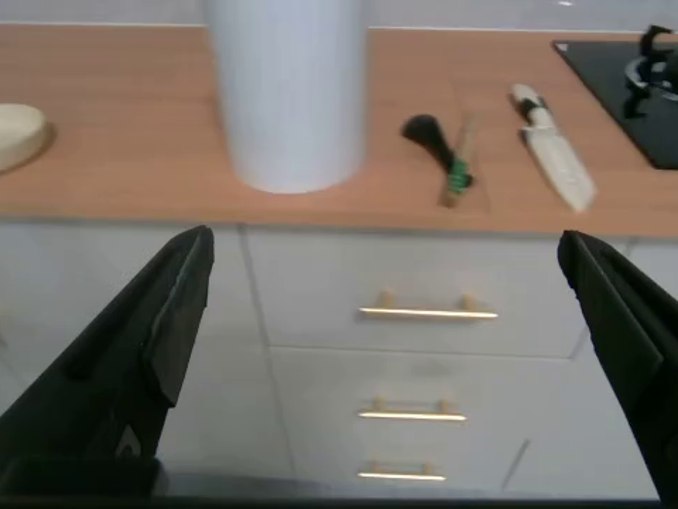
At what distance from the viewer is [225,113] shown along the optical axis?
441 mm

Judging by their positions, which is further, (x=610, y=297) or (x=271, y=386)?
(x=271, y=386)

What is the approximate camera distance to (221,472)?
3.112 feet

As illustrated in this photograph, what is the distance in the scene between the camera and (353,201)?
1.491 feet

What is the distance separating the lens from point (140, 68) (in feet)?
2.259

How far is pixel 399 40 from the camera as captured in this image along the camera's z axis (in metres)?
0.768

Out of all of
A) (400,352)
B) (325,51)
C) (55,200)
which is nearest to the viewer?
(325,51)

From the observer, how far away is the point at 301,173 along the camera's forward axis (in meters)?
0.447

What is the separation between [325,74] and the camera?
0.393 m

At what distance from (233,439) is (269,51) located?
2.247 feet

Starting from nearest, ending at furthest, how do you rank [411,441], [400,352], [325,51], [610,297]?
1. [610,297]
2. [325,51]
3. [400,352]
4. [411,441]

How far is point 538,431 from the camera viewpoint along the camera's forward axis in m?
0.716

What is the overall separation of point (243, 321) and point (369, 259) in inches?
7.64

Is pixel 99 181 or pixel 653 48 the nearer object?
pixel 99 181

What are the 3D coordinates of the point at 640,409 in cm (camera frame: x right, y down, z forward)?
(5.9, 3.0, 8.7)

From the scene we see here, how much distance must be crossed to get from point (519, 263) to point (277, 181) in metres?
0.263

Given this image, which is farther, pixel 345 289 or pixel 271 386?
pixel 271 386

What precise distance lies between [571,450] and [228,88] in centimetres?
75.4

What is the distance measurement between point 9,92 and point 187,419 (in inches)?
22.06

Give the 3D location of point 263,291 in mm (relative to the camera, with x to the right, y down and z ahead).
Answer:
(-88, 44, 544)

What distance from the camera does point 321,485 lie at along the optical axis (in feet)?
3.055

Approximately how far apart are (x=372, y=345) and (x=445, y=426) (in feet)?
0.777

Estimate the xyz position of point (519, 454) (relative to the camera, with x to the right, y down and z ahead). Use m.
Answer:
(0.307, 0.341, 0.773)
